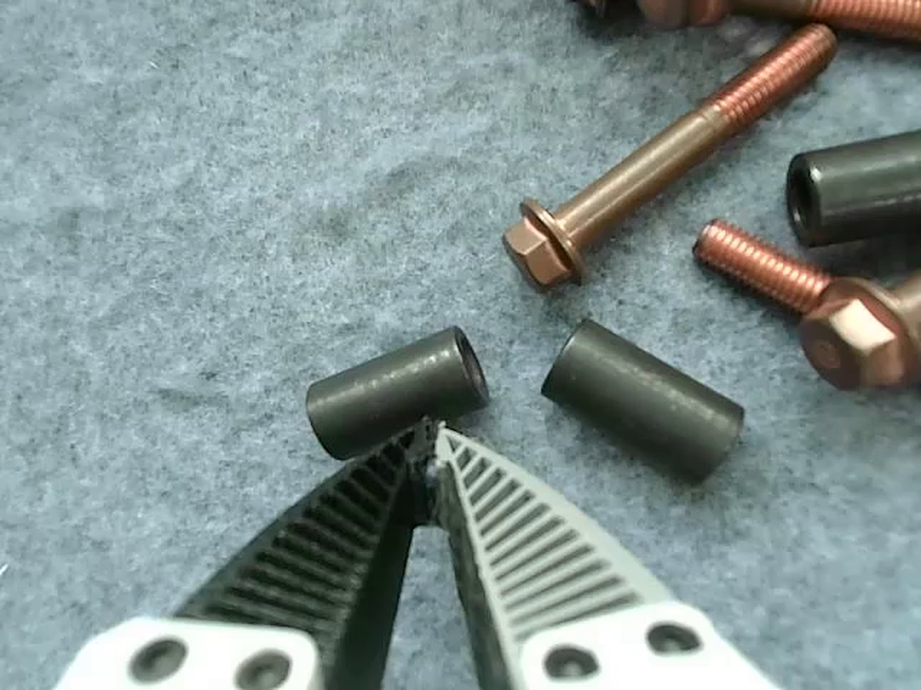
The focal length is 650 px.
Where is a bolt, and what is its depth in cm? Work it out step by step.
Location: (671, 153)
Opposite edges: (520, 266), (797, 30)
Size in the image = sqrt((797 - 520)**2 + (266 - 30)**2) = 364 px
Real size ~ 7.3 cm
Distance = focal length * real size / size in the image = 650 * 7.3 / 364 = 13.0 cm
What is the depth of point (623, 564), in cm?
8.7
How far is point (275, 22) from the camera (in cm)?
15.9
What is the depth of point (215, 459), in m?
0.152
